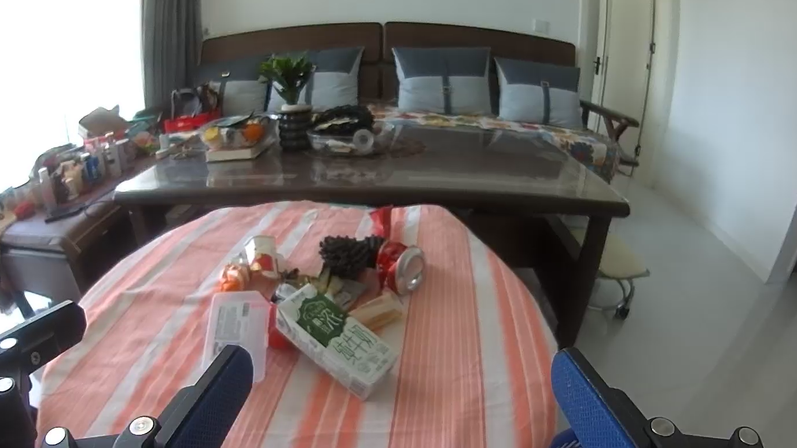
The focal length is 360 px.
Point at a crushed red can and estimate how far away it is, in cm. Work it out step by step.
Position in the image: (401, 265)
Endpoints: (376, 262), (423, 274)
Apparent size = √((423 - 376)² + (274 - 262)²) = 49 px
Real size ≈ 6.3 cm
Depth = focal length × real size / apparent size = 360 × 6.3 / 49 = 46.3 cm
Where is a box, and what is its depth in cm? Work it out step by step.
Position in the image: (337, 341)
Endpoints: (314, 362), (350, 317)
Apparent size = √((350 - 314)² + (362 - 317)²) = 58 px
Real size ≈ 5.4 cm
Depth = focal length × real size / apparent size = 360 × 5.4 / 58 = 33.5 cm
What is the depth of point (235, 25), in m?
1.915
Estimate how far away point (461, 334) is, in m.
0.381
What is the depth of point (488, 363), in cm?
34.2
